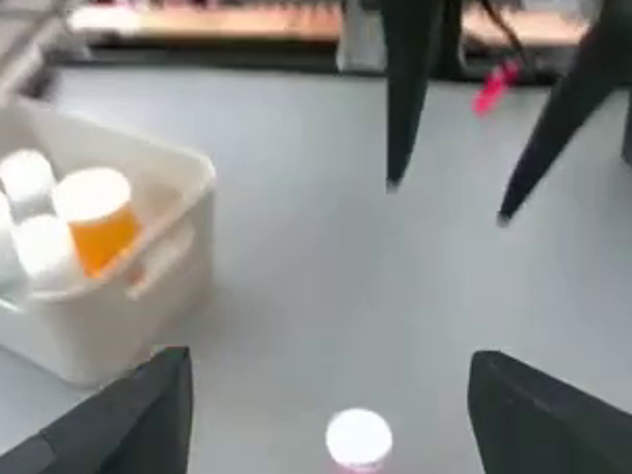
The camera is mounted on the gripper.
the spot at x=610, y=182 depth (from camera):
51.9 cm
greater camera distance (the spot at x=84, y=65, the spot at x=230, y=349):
the spot at x=84, y=65
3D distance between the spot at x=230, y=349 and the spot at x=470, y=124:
30.3 cm
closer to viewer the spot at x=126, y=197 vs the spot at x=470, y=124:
the spot at x=126, y=197
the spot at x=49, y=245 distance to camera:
37.8 cm
